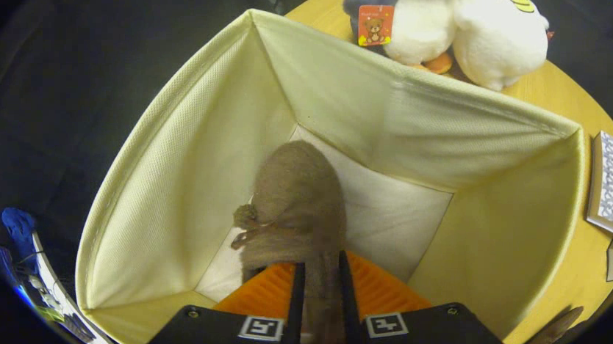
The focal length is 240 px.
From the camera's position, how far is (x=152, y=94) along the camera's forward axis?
563 mm

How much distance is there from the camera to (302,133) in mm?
239

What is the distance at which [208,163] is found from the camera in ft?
0.492

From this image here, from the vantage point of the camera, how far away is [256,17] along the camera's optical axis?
108 millimetres

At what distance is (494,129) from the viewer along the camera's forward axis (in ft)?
0.283

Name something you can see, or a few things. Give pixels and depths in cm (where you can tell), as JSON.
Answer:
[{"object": "white plush toy", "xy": [501, 34], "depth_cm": 14.7}, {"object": "pale box floor", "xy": [393, 210], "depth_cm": 21.6}, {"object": "brown fuzzy shoe", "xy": [298, 194]}, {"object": "open cream fabric storage box", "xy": [187, 128], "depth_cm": 11.7}, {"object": "round wooden table", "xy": [563, 85]}]

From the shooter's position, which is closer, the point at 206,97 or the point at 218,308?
the point at 218,308

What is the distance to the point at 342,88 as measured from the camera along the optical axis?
0.128 meters

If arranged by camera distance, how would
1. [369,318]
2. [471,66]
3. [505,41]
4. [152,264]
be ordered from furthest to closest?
[471,66], [505,41], [152,264], [369,318]

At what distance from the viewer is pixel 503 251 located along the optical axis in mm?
92

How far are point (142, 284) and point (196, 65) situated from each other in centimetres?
17.2

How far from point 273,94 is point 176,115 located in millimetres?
85

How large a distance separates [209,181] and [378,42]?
218 millimetres

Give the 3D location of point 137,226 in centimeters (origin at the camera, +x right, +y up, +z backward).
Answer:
(-9.6, -3.6, -10.9)

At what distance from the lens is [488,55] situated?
7.10 inches

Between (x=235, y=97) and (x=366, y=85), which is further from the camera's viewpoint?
(x=235, y=97)

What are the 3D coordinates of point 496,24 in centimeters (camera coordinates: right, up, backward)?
(19.7, 17.6, -14.2)

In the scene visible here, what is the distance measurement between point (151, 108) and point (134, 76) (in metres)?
0.608
